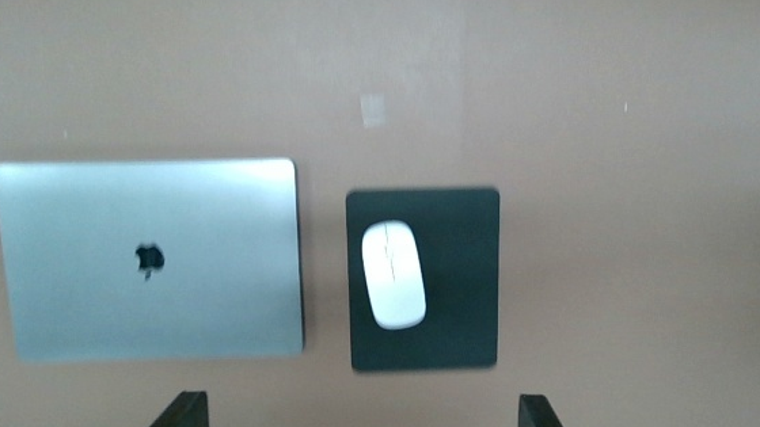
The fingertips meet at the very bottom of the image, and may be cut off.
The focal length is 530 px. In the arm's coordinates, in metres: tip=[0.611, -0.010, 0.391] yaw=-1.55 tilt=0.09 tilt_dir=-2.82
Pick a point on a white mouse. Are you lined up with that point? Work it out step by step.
White mouse: pixel (391, 263)
Where the gripper would land: (378, 201)
Gap right in the image: about 0.013 m
Gap up in the image: about -0.065 m
Image right, in the arm's axes = (cos(yaw), sin(yaw)) = (cos(-1.55), sin(-1.55)) = (0.021, -1.000)
Image up, in the arm's axes = (-sin(yaw), cos(yaw)) = (1.000, 0.021)
Move = gap right * image right + gap up * image up = 0.013 * (0.021, -1.000) + (-0.065) * (1.000, 0.021) = (-0.065, -0.014) m
New position = tip + move = (0.611, -0.010) + (-0.065, -0.014) = (0.546, -0.024) m
Length of the move = sqrt((-0.065)^2 + (-0.014)^2) = 0.066 m
Lined up (within 0.02 m)? 0.066 >= 0.02, so no
